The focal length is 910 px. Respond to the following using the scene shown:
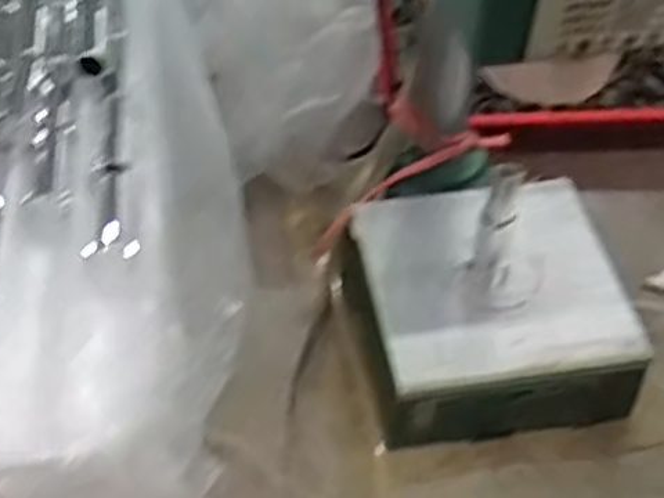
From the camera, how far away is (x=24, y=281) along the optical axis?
38.0 centimetres

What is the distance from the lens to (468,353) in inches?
17.04

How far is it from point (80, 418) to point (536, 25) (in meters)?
0.20

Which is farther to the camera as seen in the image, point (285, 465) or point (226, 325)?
point (285, 465)

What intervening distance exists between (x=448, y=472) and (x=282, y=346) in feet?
0.35

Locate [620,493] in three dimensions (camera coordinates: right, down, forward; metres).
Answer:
(0.138, 0.117, 0.444)

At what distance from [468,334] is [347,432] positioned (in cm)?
7.6

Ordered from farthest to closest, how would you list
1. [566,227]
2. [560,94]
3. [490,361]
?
[566,227] → [490,361] → [560,94]

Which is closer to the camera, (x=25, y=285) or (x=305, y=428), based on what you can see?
(x=25, y=285)

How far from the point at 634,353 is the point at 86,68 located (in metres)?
0.30

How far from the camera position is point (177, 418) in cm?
32.8

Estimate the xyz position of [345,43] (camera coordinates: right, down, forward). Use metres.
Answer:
(0.007, -0.118, 0.526)

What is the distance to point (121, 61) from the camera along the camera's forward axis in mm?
463

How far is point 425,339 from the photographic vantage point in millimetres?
439

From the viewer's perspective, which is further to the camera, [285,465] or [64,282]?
[285,465]

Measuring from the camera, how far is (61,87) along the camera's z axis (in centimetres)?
45.2

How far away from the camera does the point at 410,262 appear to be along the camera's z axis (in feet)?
1.53

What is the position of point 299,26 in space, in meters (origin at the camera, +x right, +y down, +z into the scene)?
(-0.019, -0.126, 0.519)

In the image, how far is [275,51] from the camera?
51.6cm

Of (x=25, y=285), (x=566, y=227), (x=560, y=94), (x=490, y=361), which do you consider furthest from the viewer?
(x=566, y=227)

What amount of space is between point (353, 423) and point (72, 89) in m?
0.22

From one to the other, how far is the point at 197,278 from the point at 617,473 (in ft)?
0.75

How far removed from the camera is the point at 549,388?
0.44m
